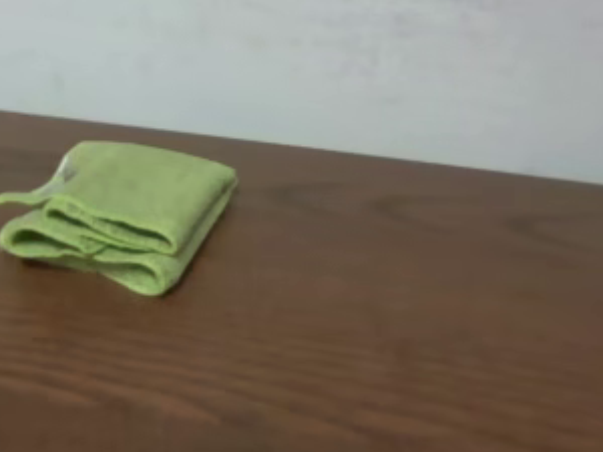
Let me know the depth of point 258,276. About 436 mm.
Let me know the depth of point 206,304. About 404 mm.
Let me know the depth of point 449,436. About 329 mm.
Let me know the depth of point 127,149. About 501 mm.
